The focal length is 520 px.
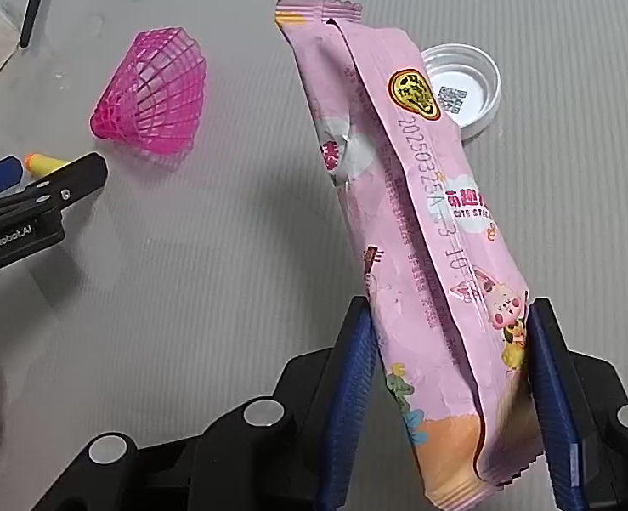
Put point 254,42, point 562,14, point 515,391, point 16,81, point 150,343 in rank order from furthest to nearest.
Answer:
point 16,81 → point 254,42 → point 150,343 → point 562,14 → point 515,391

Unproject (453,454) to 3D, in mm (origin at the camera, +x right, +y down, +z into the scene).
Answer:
(26, 41, 99)

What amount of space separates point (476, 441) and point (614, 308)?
8.2cm

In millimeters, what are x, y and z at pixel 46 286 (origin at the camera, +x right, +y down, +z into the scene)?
(-155, 21, 271)

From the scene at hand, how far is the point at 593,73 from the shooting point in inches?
6.70

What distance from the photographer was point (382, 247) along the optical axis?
11.1 cm

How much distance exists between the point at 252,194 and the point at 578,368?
0.16 meters

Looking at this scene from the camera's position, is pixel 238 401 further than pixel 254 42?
No

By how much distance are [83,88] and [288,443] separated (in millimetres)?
309

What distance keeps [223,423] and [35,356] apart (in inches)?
9.12

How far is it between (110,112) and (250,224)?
99 mm

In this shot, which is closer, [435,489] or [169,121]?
[435,489]

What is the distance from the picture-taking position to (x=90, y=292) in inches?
9.90

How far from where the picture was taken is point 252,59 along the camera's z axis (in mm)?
248

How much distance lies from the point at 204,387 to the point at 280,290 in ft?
0.17

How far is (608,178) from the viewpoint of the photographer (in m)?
0.16

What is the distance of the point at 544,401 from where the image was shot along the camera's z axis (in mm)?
87

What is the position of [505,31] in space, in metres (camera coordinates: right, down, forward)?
(0.077, -0.093, 0.192)

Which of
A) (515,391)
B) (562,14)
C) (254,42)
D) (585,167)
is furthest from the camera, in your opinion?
(254,42)

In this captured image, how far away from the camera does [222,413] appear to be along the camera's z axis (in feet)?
0.66

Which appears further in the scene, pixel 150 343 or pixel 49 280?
pixel 49 280

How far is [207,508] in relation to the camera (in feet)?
0.21

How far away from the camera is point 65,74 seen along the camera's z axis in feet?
1.09
